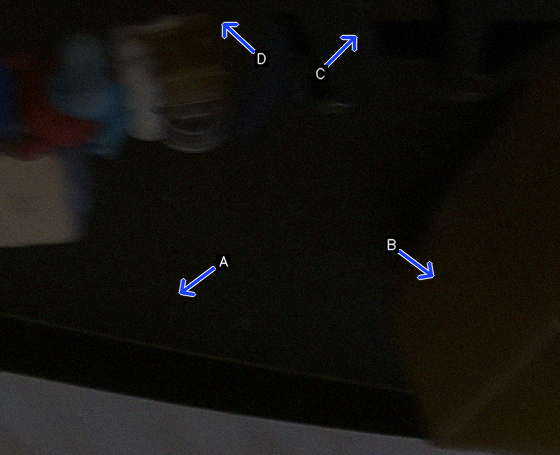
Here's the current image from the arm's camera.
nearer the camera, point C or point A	point C
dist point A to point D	14.1 cm
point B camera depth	26.3 cm
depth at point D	21.4 cm
